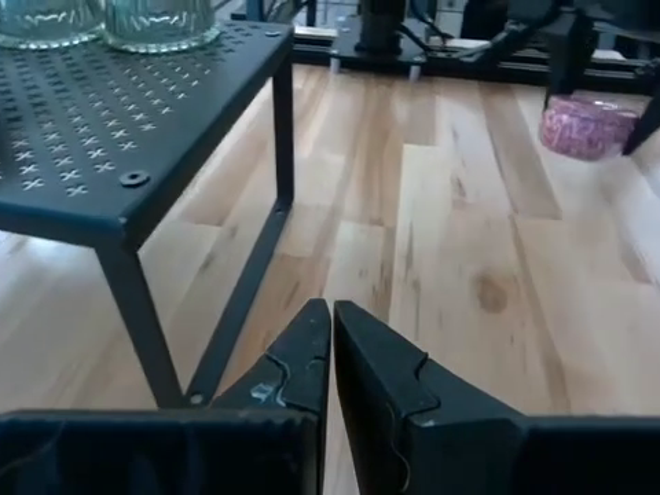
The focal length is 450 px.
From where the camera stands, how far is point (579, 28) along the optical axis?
0.38m

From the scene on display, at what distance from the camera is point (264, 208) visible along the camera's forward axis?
0.36m

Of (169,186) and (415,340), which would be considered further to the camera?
(415,340)

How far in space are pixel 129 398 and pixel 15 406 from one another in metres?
0.06

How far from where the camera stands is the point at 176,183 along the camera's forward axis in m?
0.15

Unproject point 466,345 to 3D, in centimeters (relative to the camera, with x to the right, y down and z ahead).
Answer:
(8.1, 5.9, 27.2)

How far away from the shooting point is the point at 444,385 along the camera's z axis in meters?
0.07

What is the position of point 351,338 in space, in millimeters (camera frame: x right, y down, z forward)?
(4, 17, 84)

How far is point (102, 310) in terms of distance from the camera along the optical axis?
269 mm

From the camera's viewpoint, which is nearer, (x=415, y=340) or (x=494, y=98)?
(x=415, y=340)

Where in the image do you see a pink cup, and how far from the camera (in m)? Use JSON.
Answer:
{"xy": [586, 124], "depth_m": 0.366}

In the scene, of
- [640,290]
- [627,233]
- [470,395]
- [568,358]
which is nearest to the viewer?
[470,395]

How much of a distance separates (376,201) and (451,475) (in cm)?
34.4

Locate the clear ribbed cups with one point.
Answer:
(157,21)

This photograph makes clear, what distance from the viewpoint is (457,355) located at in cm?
26.6

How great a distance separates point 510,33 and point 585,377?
1.596 feet

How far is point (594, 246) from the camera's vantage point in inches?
13.99

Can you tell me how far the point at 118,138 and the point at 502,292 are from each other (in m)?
0.26

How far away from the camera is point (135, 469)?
3.4cm
